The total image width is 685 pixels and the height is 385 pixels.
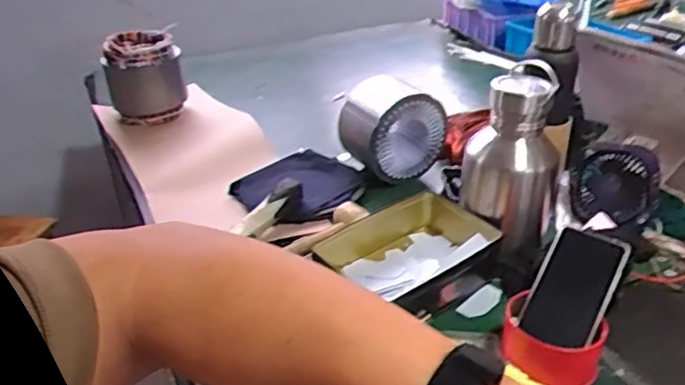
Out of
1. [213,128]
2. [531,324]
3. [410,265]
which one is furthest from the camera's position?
[213,128]

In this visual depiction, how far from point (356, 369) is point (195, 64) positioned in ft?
5.040

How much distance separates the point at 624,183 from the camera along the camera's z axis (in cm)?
86.7

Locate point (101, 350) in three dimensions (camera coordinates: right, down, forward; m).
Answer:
(-0.111, 0.072, 0.289)

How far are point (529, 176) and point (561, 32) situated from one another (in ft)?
0.745

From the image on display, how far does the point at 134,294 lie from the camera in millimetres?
303

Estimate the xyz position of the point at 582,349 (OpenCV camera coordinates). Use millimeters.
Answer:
(243, 159, 639)

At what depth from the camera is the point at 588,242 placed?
27.42 inches

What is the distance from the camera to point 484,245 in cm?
79.2

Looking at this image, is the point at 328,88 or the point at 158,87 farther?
the point at 328,88

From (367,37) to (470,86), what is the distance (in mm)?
407

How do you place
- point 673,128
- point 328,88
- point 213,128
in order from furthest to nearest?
point 328,88, point 213,128, point 673,128

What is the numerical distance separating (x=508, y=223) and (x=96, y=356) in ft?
2.055

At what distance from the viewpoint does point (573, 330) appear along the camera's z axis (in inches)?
25.84

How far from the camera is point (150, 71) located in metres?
1.228

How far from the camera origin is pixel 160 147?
1285 mm

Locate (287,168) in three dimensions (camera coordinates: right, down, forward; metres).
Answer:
(-0.096, -0.042, 1.102)

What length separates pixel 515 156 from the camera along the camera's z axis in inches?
31.11

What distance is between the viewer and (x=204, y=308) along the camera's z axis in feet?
0.995

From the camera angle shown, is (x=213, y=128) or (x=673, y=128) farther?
(x=213, y=128)

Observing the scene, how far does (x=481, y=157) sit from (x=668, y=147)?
32.8 centimetres

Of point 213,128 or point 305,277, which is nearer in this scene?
point 305,277

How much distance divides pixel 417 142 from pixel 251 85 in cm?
57.5
